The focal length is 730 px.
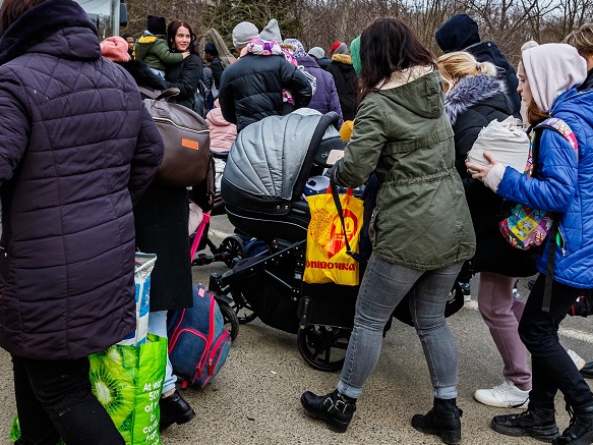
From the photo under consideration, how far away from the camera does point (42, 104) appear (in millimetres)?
2280

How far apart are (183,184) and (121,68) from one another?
73 centimetres

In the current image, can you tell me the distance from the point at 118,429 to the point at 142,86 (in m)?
1.71

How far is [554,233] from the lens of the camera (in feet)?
11.6

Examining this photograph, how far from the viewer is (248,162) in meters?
4.27

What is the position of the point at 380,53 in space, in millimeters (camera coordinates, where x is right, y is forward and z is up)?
(373, 3365, 762)

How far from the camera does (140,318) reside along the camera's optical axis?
3.04 meters

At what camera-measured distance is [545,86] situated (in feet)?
11.9

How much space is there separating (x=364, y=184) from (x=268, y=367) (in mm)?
1272

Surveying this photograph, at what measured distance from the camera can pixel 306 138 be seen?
4219 mm

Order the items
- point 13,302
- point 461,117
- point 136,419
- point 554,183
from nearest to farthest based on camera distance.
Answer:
1. point 13,302
2. point 136,419
3. point 554,183
4. point 461,117

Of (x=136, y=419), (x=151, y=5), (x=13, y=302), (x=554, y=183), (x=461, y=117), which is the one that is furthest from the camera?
(x=151, y=5)

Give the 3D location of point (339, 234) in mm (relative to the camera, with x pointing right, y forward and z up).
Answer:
(223, 3983, -66)

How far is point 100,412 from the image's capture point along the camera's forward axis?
252 centimetres

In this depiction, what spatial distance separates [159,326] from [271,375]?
1.03 meters

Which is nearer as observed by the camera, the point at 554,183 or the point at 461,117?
the point at 554,183

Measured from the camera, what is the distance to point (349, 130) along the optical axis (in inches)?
160

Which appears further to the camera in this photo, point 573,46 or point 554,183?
point 573,46

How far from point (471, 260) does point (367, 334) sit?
2.42 feet

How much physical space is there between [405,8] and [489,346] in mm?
17483

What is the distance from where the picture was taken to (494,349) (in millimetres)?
4878

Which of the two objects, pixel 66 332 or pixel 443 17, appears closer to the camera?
pixel 66 332

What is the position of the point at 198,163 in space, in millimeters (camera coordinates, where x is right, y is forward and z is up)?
(-445, 3284, 268)
